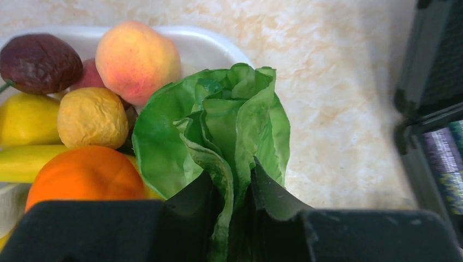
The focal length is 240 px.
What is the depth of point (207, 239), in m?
0.092
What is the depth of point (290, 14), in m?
0.426
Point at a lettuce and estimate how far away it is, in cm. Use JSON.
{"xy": [213, 122], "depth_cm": 9.9}
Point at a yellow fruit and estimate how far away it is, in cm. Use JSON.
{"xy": [92, 117], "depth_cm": 20.0}
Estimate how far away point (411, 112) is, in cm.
36.4
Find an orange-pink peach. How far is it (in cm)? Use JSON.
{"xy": [137, 57], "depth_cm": 20.5}
